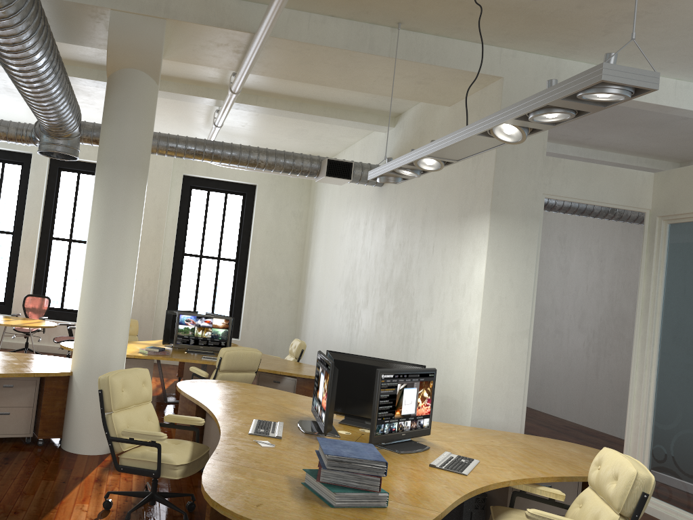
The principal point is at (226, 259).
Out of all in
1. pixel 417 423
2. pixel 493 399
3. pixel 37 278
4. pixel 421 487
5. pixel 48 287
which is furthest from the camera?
pixel 48 287

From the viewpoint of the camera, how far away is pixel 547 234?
1222cm

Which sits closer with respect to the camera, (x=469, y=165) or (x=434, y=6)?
(x=434, y=6)

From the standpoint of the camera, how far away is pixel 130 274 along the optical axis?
5853 millimetres

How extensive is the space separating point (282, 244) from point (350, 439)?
8634 mm

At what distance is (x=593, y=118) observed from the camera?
7.81 meters

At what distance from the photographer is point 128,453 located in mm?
4196

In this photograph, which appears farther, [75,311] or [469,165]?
[75,311]

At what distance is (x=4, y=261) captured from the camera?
58.2 feet

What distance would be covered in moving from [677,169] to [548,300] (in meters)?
6.51

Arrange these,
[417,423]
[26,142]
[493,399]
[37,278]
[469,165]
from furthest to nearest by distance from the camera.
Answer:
[37,278], [26,142], [469,165], [493,399], [417,423]

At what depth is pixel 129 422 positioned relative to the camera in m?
4.35

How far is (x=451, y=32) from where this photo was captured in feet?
19.2

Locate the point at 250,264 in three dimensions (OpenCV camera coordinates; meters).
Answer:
(0.49, 0.09, 12.65)

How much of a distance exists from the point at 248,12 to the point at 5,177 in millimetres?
13753

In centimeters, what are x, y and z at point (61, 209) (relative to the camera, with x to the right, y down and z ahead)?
(-509, -155, 1848)

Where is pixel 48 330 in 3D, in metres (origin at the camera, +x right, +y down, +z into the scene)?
(-3.58, 1.41, 12.05)

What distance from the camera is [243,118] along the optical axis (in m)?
9.67

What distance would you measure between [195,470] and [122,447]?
550mm

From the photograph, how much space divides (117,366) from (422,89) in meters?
4.42

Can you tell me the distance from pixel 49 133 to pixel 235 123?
3595mm

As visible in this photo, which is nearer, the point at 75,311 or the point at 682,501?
the point at 682,501

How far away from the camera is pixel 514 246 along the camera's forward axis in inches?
237
